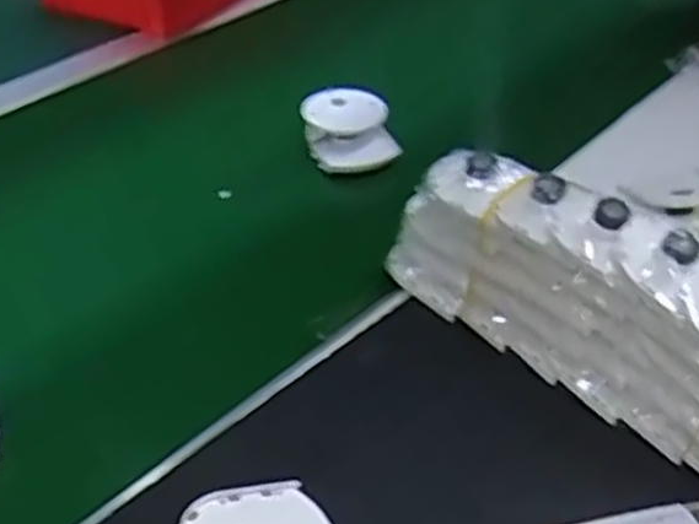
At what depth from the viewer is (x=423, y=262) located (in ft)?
1.850

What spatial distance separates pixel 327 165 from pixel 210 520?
0.368 meters

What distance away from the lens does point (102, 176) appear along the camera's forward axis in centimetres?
79.8

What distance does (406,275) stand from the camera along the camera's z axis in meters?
0.579

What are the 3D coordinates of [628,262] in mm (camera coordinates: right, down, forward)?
(141, 1, 450)

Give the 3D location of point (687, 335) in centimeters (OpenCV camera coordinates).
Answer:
(16.6, 3.7, 43.4)

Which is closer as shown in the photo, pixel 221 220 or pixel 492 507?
pixel 492 507

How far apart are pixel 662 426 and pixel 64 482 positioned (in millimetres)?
519

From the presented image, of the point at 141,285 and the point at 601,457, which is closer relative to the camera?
the point at 601,457

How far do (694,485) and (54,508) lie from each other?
528 mm

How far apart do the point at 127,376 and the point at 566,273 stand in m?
0.443

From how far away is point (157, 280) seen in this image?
2.581ft

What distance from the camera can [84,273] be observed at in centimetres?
79.4

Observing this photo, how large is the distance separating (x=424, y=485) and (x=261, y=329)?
0.281 metres

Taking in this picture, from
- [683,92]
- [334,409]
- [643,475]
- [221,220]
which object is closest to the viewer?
[643,475]

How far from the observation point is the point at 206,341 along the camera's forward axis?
772mm

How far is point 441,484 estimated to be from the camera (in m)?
0.512

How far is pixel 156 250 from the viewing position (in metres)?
0.788

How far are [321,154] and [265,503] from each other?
1.181 feet

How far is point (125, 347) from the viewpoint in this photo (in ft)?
2.573

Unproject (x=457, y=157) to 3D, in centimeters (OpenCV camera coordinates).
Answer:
(6.4, -6.1, 53.5)

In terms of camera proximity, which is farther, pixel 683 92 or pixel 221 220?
pixel 683 92

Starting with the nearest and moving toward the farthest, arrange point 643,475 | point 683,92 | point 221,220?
point 643,475
point 221,220
point 683,92
